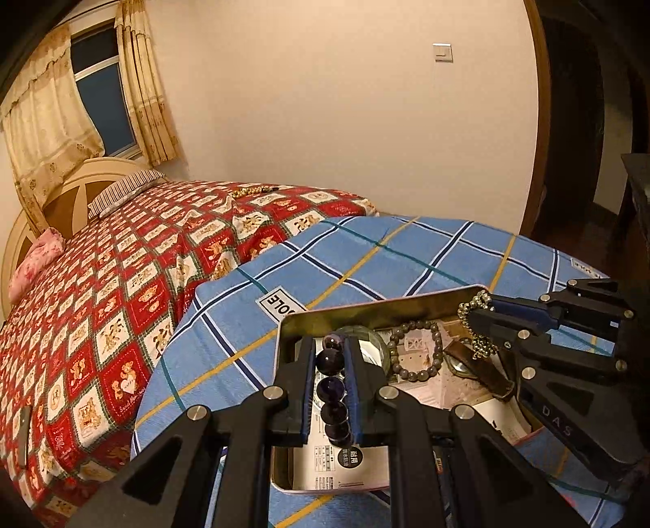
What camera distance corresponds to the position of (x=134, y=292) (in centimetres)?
35.8

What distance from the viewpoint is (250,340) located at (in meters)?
0.250

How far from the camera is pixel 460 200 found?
110.7 centimetres

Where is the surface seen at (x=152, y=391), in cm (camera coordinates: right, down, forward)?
(-19.3, 12.4, 20.7)

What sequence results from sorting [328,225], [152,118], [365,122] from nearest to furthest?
[328,225], [365,122], [152,118]

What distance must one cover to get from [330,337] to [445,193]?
1.277 metres

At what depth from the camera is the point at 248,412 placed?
6.4 cm

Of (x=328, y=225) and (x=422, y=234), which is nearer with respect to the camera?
(x=422, y=234)

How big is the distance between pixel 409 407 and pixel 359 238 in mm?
306

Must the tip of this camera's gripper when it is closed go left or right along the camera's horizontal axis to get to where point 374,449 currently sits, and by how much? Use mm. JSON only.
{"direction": "right", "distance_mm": 37}

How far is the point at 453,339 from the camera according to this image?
220mm

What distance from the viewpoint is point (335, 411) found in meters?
0.111

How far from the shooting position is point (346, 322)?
232 mm

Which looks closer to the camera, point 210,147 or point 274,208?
point 274,208

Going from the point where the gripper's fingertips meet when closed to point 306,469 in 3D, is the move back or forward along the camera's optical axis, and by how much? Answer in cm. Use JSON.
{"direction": "forward", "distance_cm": 2.2}

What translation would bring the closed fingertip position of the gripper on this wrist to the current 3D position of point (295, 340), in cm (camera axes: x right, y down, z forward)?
(-3.1, 2.4, 10.8)

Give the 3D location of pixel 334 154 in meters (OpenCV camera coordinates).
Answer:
(0.042, -0.767, 1.395)

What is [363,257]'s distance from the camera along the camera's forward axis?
1.074ft

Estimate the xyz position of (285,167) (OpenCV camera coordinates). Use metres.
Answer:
(-0.306, -0.833, 1.699)

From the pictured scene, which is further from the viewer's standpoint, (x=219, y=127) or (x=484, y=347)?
(x=219, y=127)

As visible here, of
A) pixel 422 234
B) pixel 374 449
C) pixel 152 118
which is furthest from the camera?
pixel 152 118

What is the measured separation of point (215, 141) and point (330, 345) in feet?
8.285

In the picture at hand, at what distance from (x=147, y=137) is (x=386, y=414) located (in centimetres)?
229.5

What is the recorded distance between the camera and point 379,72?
0.908m

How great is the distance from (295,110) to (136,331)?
5.113 feet

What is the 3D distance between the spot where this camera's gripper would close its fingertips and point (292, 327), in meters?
0.103

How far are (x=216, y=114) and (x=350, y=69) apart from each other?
1415 mm
